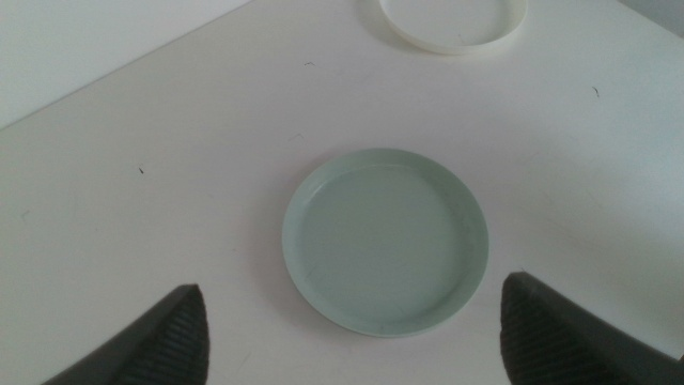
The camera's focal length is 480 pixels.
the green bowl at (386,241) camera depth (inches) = 18
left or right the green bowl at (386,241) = right
